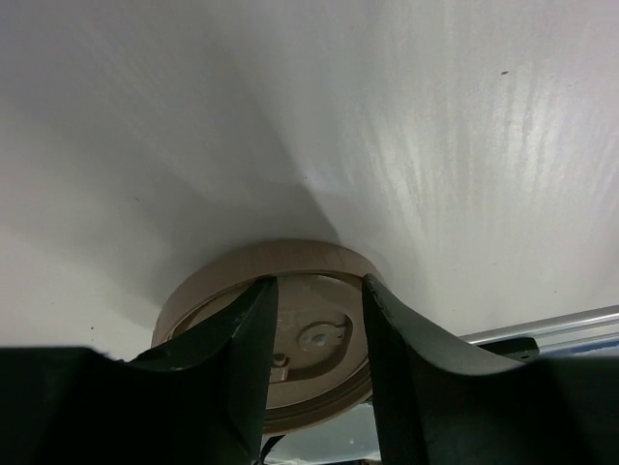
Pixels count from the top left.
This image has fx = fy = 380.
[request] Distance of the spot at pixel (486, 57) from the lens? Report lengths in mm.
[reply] 96 mm
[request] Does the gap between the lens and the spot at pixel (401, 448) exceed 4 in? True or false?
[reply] false
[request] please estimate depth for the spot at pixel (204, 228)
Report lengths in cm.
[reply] 14.2 cm
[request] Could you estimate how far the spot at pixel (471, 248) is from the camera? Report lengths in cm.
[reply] 16.9 cm
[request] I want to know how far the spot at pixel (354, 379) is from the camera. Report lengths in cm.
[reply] 20.3 cm
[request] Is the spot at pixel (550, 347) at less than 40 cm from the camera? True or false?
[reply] true
